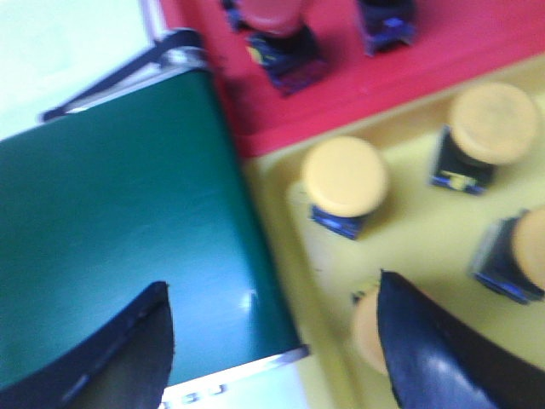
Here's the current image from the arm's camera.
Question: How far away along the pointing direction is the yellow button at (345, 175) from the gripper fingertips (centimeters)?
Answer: It's 8.5 centimeters.

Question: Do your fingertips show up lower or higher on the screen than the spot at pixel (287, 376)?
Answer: In the image, the fingertips appear higher than the spot at pixel (287, 376).

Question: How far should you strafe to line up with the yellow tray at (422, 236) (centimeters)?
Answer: Just about 8.8 centimeters right.

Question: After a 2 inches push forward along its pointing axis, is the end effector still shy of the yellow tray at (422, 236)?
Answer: yes

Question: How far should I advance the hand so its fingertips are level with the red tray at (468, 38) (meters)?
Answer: The red tray at (468, 38) is 0.198 meters ahead.

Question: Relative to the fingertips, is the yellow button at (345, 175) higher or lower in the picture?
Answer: In the picture, the yellow button at (345, 175) appears higher than the fingertips.

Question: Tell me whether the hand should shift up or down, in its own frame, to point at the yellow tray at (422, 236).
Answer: Move down.

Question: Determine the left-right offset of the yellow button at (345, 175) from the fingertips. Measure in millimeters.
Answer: For the yellow button at (345, 175): 31 millimeters right.

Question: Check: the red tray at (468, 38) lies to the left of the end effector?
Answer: no

